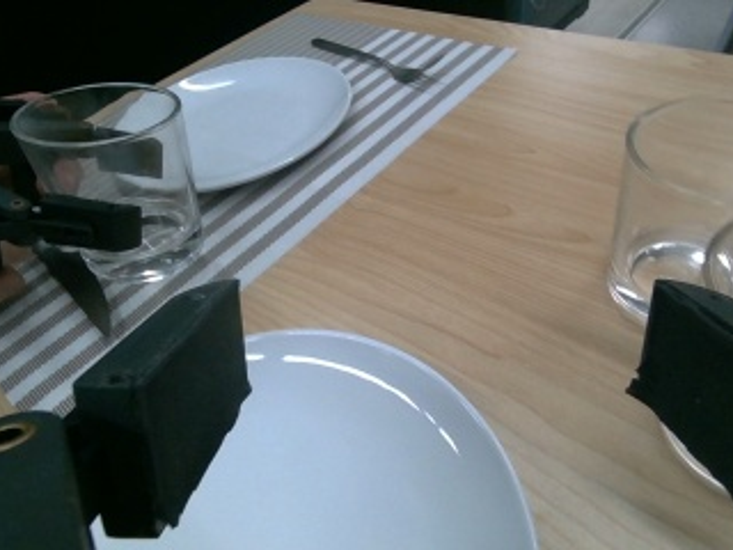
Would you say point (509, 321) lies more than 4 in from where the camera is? yes
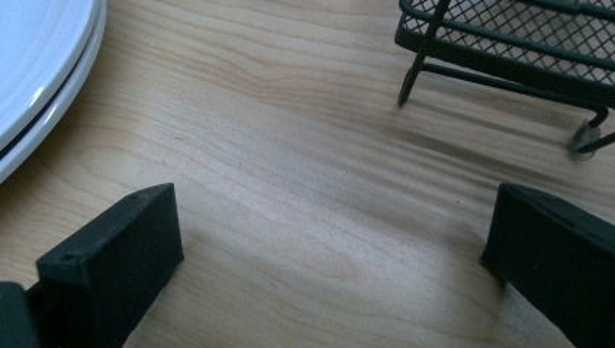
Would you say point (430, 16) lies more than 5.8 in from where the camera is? no
